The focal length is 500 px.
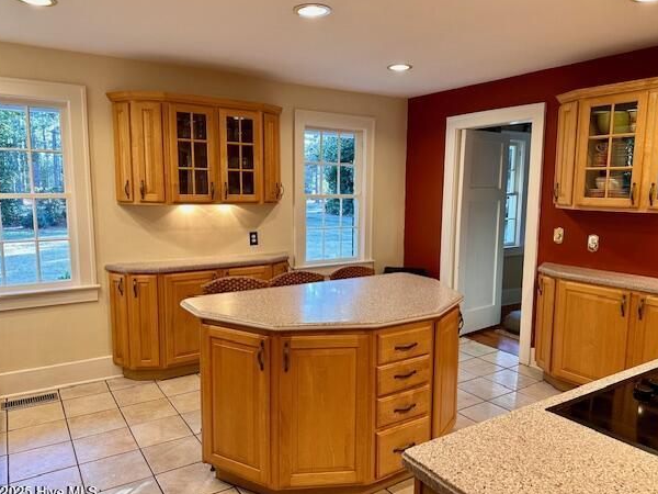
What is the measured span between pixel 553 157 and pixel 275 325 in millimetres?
2880

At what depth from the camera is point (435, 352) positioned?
253 centimetres

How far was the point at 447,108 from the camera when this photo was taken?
4854 millimetres

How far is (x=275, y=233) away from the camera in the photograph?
15.2 ft

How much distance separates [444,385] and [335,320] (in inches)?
33.0

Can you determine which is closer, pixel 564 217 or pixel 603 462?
pixel 603 462

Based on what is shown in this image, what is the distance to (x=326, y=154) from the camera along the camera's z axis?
4.94 metres

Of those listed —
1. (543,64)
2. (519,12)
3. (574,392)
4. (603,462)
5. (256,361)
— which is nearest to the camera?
(603,462)

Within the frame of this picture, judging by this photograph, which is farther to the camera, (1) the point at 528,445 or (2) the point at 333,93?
(2) the point at 333,93

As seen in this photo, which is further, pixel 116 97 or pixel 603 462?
pixel 116 97

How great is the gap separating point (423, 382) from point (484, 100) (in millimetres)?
2971

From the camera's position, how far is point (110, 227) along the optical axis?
3.84m

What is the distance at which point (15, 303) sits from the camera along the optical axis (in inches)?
139

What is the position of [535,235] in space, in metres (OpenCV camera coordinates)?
(1.72, -0.10, 4.10)

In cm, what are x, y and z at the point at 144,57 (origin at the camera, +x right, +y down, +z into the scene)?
(-138, -142, 374)

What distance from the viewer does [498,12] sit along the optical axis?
267 centimetres

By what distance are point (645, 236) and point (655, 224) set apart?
0.10 meters

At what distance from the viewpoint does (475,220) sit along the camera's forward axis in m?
5.05

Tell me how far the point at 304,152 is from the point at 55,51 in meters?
2.12

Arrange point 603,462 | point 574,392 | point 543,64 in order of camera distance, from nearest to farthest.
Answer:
point 603,462 < point 574,392 < point 543,64

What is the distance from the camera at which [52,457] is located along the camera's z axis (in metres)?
2.76

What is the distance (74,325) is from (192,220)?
121 cm

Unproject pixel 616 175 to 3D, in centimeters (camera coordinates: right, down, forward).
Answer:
(197, -49, 337)
